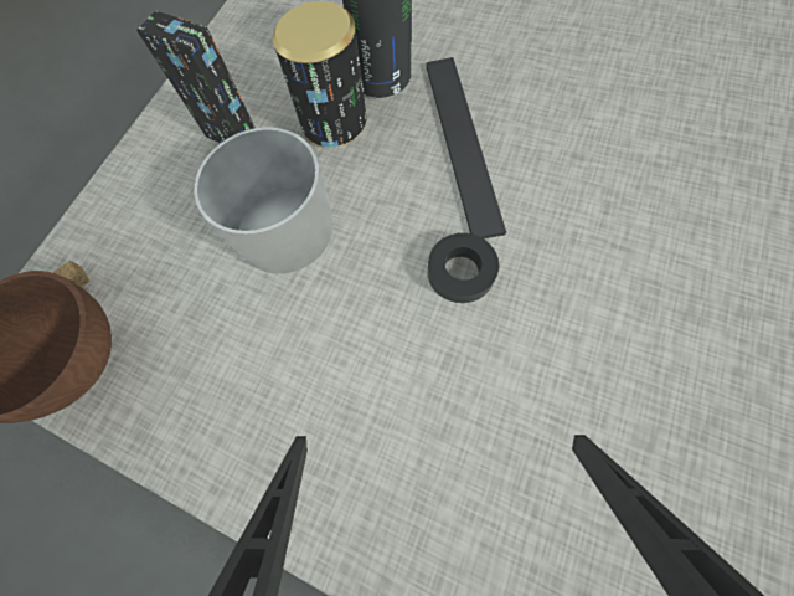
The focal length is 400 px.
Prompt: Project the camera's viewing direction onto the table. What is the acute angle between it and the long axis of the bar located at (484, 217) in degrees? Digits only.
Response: 5

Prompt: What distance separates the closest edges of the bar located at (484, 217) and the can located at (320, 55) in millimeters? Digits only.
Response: 78

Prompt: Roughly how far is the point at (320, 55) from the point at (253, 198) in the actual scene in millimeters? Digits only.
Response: 149

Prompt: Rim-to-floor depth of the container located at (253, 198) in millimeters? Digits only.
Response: 80

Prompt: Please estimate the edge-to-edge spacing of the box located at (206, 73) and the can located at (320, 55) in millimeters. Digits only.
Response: 50

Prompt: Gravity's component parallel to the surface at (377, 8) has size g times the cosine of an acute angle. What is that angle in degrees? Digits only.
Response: 0

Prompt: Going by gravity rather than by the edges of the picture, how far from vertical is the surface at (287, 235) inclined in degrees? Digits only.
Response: 1

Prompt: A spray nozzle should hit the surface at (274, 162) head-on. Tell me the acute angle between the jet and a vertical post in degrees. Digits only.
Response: 88

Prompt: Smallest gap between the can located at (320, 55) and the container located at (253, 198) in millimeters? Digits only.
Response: 52

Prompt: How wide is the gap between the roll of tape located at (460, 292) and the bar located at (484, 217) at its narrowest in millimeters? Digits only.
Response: 4

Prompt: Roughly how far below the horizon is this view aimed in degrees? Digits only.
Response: 69

